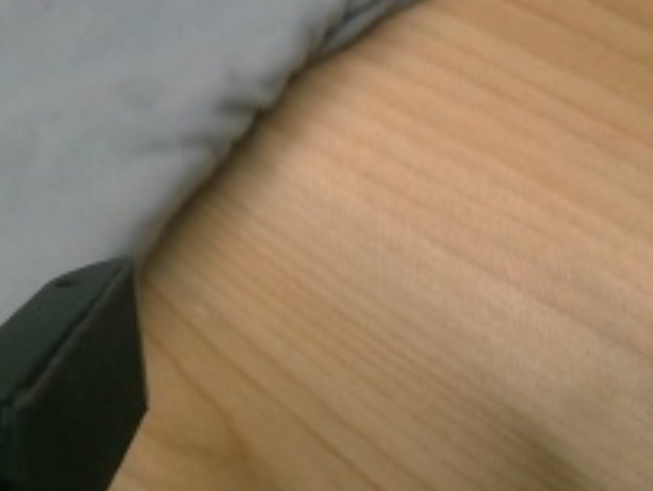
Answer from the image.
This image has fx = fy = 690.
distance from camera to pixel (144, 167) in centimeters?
14.0

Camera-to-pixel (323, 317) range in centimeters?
13.1

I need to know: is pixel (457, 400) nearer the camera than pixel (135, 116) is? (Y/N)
Y

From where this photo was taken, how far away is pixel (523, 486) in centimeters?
11.8

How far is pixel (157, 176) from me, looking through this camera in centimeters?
13.9

